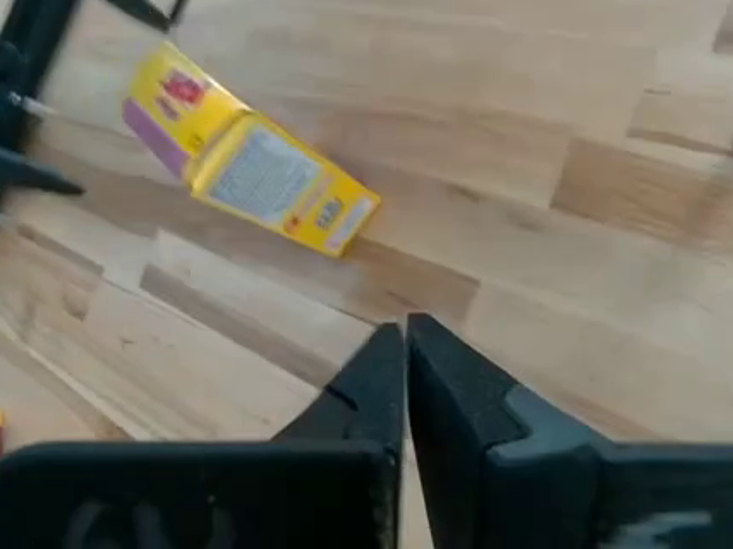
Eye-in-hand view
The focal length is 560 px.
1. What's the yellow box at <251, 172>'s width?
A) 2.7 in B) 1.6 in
B)
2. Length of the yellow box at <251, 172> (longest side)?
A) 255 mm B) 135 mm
B)
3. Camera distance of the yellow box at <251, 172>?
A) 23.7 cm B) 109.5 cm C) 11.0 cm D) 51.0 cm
A)
